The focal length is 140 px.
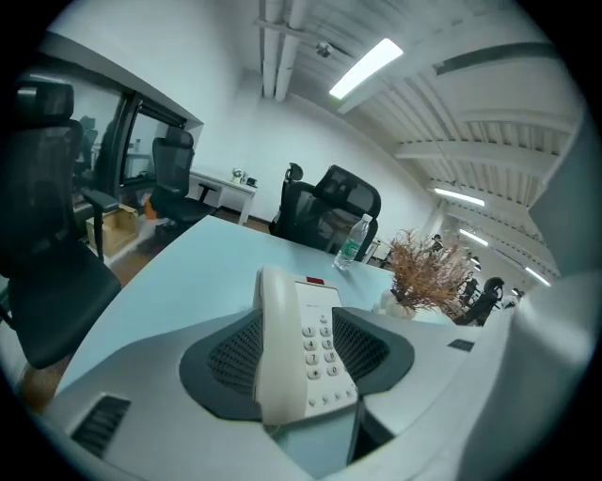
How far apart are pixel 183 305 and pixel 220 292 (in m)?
0.066

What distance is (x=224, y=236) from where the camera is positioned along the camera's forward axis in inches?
15.51

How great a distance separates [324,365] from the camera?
14.0 cm

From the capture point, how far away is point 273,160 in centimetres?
219.4

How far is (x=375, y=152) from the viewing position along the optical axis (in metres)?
2.531

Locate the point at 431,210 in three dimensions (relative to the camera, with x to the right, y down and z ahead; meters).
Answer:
(4.078, -0.905, 3.490)

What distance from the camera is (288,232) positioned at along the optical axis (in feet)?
1.974

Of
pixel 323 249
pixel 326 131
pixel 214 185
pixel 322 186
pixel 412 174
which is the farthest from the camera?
pixel 412 174

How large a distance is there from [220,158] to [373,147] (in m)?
2.950

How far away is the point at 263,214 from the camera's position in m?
2.488

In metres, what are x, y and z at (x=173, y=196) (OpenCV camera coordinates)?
(-1.133, -0.382, 0.981)

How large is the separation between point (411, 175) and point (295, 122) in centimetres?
304.4

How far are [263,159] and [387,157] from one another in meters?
2.615

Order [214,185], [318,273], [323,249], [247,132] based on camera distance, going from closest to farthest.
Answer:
[318,273], [323,249], [214,185], [247,132]

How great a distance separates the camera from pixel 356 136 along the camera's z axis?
235.0cm

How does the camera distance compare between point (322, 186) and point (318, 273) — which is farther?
point (322, 186)

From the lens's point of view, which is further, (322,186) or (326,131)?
(326,131)

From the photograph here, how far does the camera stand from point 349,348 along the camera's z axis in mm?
86

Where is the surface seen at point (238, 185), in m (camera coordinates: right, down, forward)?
(-0.700, -0.607, 1.454)

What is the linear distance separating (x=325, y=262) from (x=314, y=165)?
7.689 ft

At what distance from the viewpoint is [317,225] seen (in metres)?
0.607

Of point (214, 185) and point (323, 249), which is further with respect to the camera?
point (214, 185)

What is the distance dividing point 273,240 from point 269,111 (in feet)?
8.516
